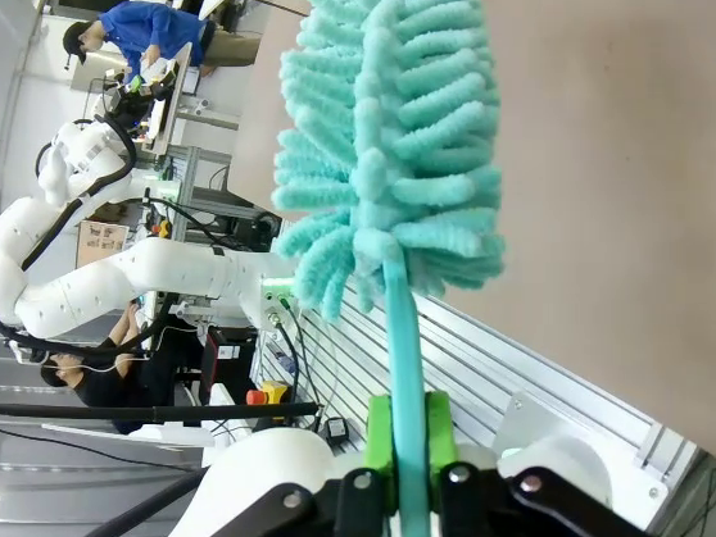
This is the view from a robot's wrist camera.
1. depth from camera for the table seen at <640, 169>
Answer in centimetres. No need to be exact. Leave out the unit.
32
2. Which is further into the scene, the teal duster seen at <390, 142> or the surface at <157, 12>?
surface at <157, 12>
3. From the camera's point of view, is the surface at <542, 250> more than 30 cm away? Write 1 for yes and 0 for no.
1
